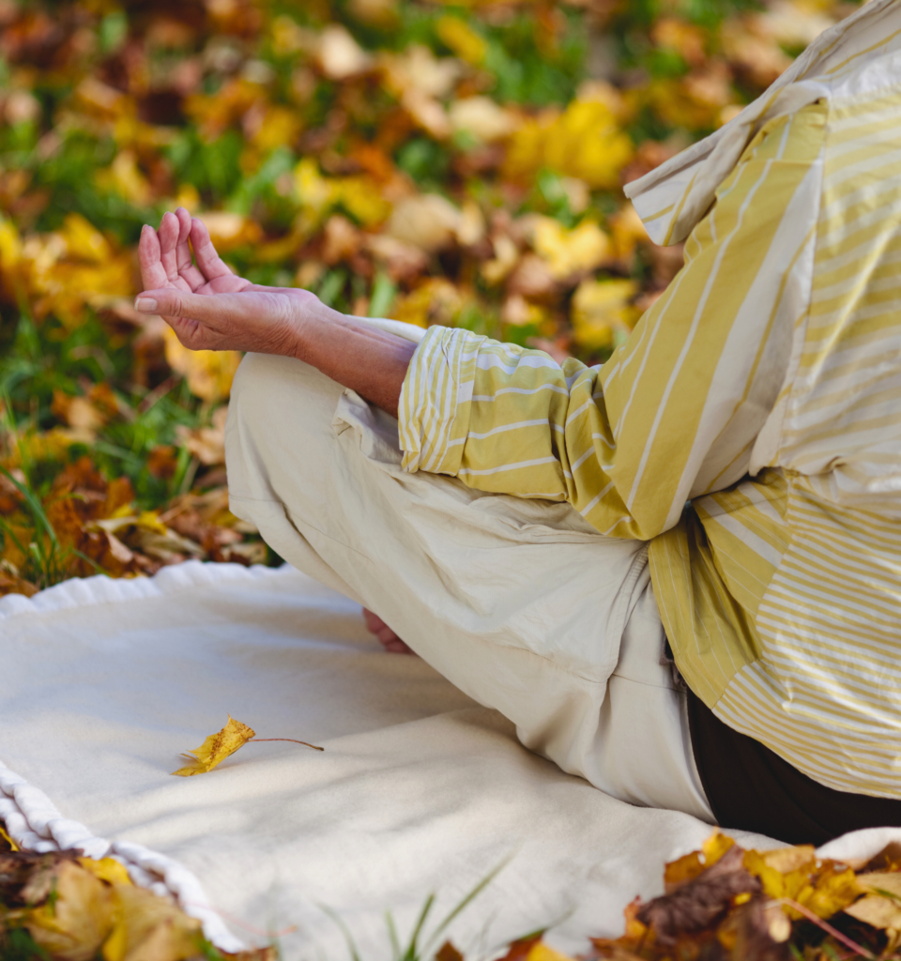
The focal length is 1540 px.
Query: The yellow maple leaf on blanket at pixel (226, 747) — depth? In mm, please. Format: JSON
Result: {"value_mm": 1218}
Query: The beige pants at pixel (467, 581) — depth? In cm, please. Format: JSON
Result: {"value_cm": 120.1}
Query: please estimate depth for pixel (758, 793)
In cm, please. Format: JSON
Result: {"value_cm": 114.2}
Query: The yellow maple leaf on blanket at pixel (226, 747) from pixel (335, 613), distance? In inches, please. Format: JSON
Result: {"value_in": 13.0}
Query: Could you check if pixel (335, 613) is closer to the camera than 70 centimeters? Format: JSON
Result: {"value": false}
